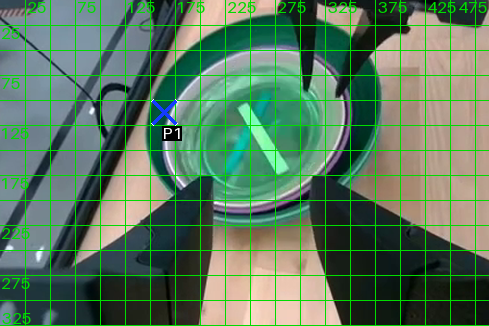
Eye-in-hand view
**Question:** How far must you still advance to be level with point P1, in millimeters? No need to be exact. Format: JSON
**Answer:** {"result_mm": 328}

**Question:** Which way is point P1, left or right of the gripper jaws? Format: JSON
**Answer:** {"result": "left"}

